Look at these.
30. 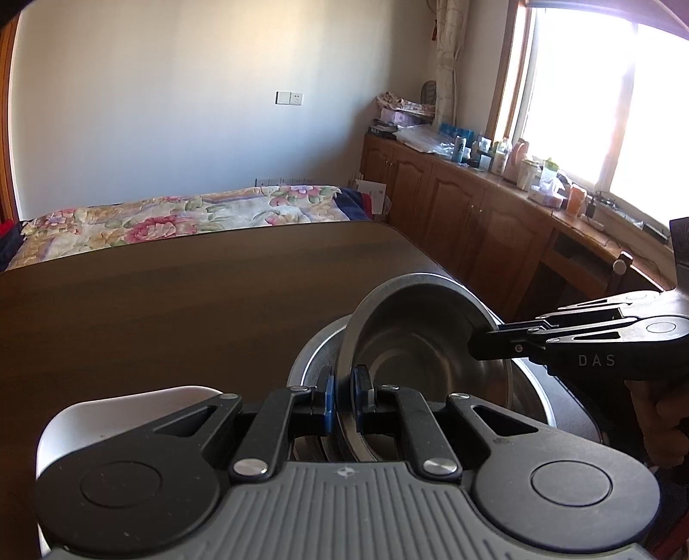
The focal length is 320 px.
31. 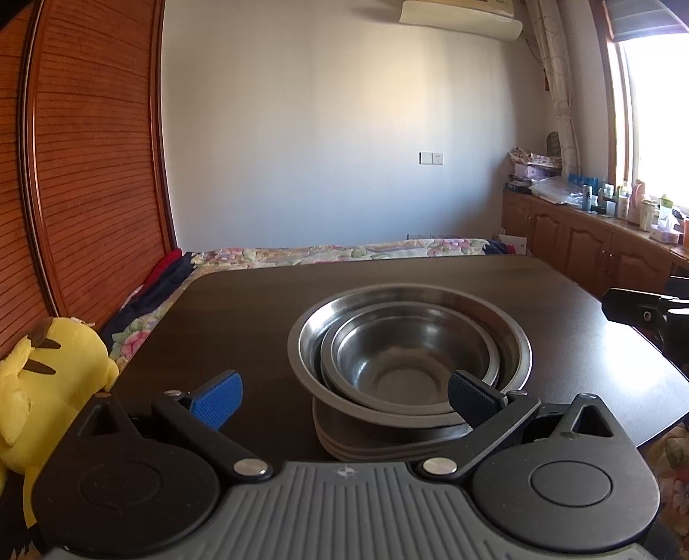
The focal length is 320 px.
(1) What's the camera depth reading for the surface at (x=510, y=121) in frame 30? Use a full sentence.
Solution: The surface at (x=510, y=121) in frame 30 appears at a camera distance of 149.3cm.
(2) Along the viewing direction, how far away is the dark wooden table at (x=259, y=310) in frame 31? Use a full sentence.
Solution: The camera sees the dark wooden table at (x=259, y=310) in frame 31 at a depth of 42.8cm.
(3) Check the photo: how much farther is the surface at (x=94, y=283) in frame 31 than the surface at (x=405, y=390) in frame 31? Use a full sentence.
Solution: With the surface at (x=405, y=390) in frame 31 set to zero depth, the surface at (x=94, y=283) in frame 31 sits at 48.9cm.
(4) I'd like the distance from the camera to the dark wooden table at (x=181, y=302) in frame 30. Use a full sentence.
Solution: Along the camera's viewing axis, the dark wooden table at (x=181, y=302) in frame 30 is 29.3cm out.
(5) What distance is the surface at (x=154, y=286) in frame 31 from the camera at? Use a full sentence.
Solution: The z-distance from the camera to the surface at (x=154, y=286) in frame 31 is 100.8cm.
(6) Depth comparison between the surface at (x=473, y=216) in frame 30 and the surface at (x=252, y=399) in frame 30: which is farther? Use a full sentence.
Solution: Between the surface at (x=252, y=399) in frame 30 and the surface at (x=473, y=216) in frame 30, the one that lies farther from the camera is the surface at (x=473, y=216) in frame 30.
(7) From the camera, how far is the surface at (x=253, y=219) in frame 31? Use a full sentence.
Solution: The distance from the camera to the surface at (x=253, y=219) in frame 31 is 214.5cm.
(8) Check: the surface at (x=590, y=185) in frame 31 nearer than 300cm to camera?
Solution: Yes
